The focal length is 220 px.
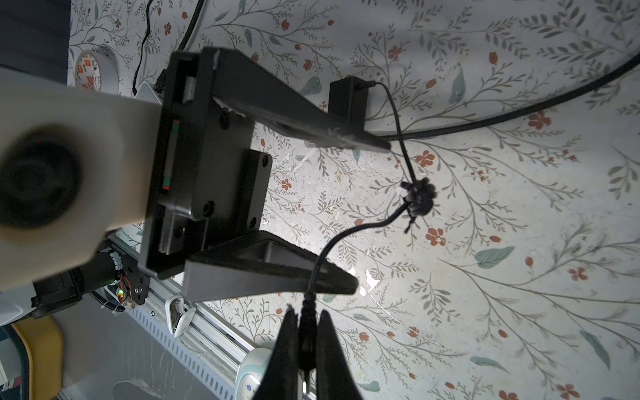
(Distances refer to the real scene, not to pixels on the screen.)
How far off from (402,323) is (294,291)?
20.9 cm

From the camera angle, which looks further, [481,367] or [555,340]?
[481,367]

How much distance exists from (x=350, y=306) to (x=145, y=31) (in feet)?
1.650

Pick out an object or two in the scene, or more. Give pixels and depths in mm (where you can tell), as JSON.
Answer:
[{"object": "floral table", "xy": [519, 242], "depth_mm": 205}, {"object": "small black box", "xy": [347, 100]}, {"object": "small black plug", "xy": [307, 302], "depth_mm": 90}]

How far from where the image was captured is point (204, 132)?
0.097 m

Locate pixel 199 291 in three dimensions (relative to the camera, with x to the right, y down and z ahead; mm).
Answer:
(-49, 41, 102)

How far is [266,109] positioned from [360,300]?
0.246 metres

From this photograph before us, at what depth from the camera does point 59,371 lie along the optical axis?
24.05 inches

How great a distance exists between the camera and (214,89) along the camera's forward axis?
94mm

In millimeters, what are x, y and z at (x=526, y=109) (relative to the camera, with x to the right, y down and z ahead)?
(186, -68, 191)

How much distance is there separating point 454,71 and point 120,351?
2.487 feet

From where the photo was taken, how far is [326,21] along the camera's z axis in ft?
0.832

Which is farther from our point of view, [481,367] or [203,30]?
[203,30]

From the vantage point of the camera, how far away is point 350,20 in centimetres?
24.3

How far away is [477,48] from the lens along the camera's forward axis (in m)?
0.204

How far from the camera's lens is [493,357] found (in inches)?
8.72

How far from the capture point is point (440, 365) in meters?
0.242
